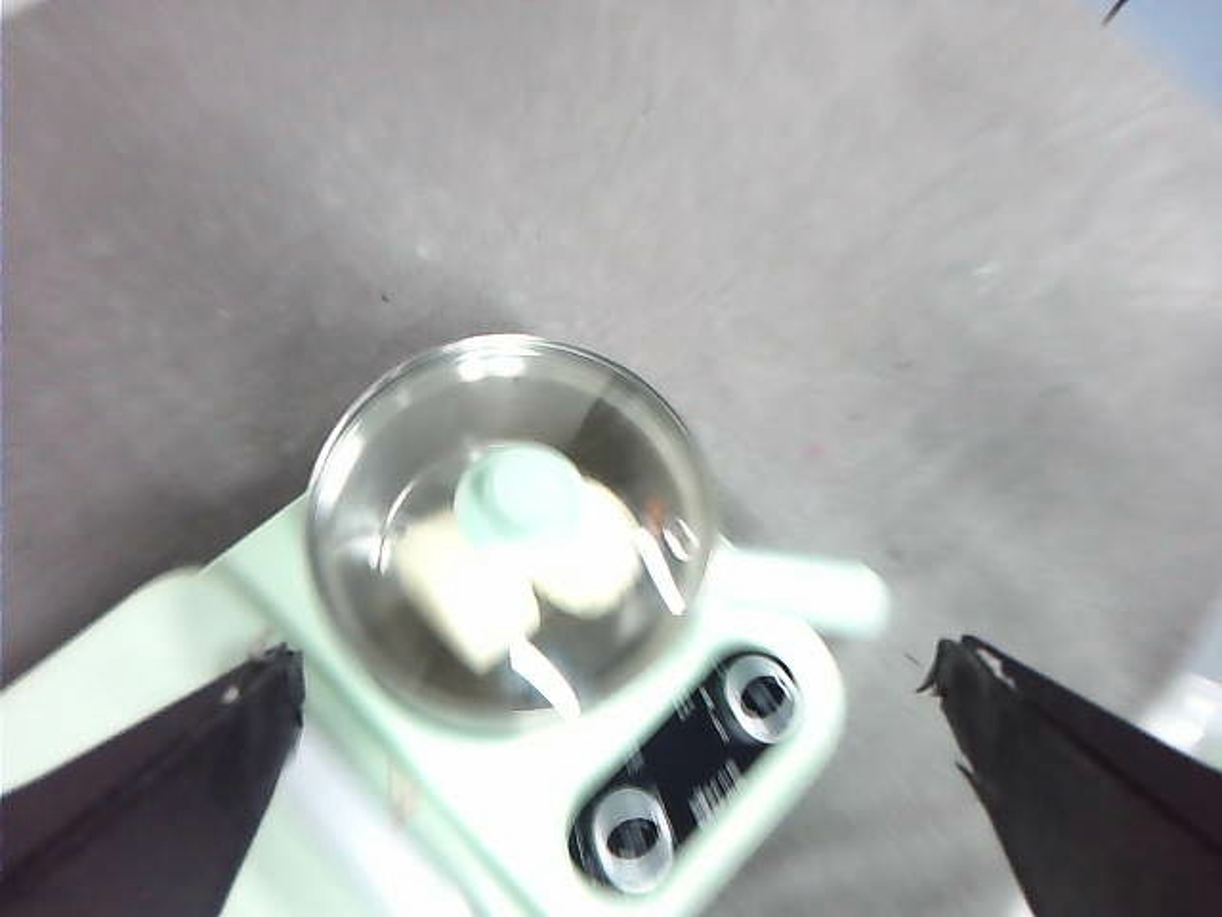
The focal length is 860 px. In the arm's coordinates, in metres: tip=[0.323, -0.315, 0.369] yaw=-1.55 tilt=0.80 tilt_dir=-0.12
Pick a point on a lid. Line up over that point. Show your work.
Lid: pixel (510, 507)
Where the gripper would land: (539, 796)
Gap right in the image ≈ -0.019 m
Gap up in the image ≈ 0.080 m
Image right, in the arm's axes = (cos(yaw), sin(yaw)) = (cos(-1.55), sin(-1.55)) = (0.021, -1.000)
Image up, in the arm's axes = (-sin(yaw), cos(yaw)) = (1.000, 0.021)
Move = gap right × image right + gap up × image up = -0.019 × (0.021, -1.000) + 0.080 × (1.000, 0.021) = (0.080, 0.021) m
Goal = tip + move = (0.323, -0.315) + (0.080, 0.021) = (0.403, -0.294) m
Distance to move = √(0.080² + 0.021²) = 0.083 m
Lined up before the move (within 0.02 m)? 0.083 ≥ 0.02, so no
